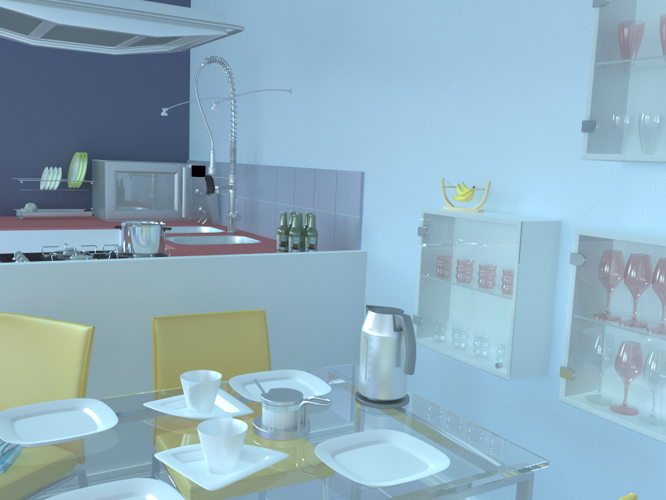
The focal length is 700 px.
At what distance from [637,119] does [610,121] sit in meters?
0.07

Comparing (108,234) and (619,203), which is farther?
(108,234)

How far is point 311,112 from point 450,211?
127 centimetres

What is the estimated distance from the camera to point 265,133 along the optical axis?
3646mm

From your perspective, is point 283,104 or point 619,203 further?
point 283,104

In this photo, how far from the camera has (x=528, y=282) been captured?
193 cm

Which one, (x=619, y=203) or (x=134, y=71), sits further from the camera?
(x=134, y=71)

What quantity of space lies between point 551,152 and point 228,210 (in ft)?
6.85

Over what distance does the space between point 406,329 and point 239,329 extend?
0.68 metres

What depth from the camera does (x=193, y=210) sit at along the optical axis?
434 cm

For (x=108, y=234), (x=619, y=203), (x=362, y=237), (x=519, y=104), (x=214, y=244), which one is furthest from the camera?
(x=108, y=234)

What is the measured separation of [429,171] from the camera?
2.47 m

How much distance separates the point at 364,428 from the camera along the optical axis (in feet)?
4.95

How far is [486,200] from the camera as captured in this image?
2.23m

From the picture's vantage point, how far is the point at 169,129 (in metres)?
4.59

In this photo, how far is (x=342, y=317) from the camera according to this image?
2.82 metres

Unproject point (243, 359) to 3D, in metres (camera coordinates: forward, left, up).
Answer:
(2.09, 0.27, -0.33)

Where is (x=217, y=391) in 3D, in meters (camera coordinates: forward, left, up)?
(1.55, 0.26, -0.32)

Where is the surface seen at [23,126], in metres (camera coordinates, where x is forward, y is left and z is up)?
(4.15, 1.81, 0.72)

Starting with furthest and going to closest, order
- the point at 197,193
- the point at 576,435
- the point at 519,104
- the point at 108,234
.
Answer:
the point at 197,193 > the point at 108,234 > the point at 519,104 > the point at 576,435

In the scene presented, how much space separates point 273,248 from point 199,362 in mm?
1211

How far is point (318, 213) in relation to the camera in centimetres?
315

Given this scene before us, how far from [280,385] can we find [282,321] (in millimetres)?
937
